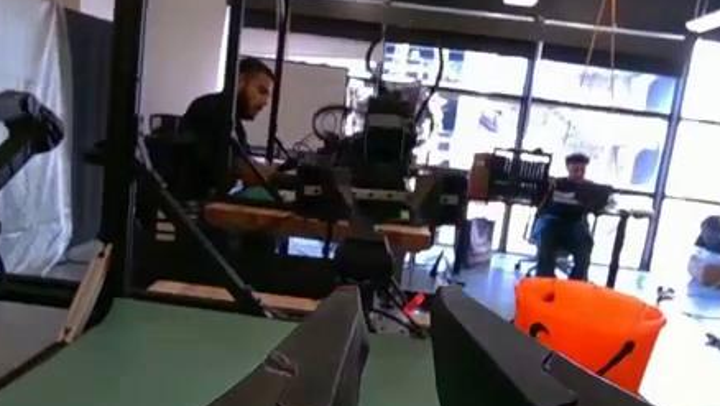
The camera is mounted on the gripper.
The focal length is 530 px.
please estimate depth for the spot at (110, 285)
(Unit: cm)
79.5 centimeters
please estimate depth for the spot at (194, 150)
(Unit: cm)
232.5 centimeters
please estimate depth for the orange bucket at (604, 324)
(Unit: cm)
62.5 centimeters
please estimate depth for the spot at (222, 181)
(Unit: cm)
224.0 centimeters
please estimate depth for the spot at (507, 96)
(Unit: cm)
484.9 centimeters
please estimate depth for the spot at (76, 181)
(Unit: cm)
389.6 centimeters
